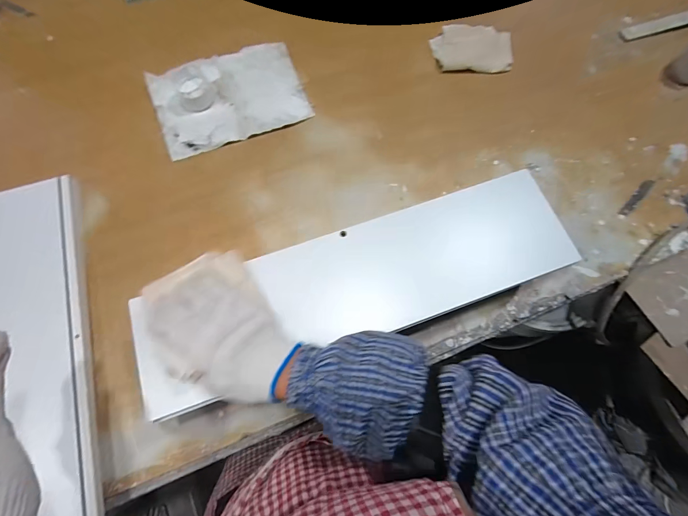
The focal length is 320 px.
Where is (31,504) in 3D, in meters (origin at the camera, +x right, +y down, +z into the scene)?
(-0.262, 0.207, 0.270)

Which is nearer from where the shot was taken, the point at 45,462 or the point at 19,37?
the point at 45,462

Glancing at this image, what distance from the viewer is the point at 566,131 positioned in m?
0.617

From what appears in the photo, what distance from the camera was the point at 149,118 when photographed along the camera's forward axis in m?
0.602

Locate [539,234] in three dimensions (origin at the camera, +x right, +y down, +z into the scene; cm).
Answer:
(25.8, -3.1, 42.5)

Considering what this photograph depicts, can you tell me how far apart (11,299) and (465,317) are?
2.244 feet

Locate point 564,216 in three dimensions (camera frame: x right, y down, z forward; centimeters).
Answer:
(39.0, -7.4, 57.1)

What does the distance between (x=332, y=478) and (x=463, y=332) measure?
0.289 meters

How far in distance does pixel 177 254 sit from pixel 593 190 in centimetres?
73.0

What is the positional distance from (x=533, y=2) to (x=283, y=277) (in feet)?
3.690

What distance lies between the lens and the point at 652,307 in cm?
51.9

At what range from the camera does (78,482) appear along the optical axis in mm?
418

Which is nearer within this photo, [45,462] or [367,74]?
[45,462]

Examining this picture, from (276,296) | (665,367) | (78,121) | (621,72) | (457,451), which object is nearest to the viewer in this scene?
(457,451)

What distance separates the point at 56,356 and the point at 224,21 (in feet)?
2.262

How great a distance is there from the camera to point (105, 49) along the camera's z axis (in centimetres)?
63.5

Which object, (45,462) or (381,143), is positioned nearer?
(45,462)

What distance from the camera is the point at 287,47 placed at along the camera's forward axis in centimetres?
64.9

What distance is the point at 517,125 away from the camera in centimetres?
61.5

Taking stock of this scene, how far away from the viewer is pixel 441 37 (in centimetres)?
66.4

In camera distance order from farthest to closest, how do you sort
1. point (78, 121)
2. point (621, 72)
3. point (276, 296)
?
point (621, 72)
point (78, 121)
point (276, 296)

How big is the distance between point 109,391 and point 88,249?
222mm

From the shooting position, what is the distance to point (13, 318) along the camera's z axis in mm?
470
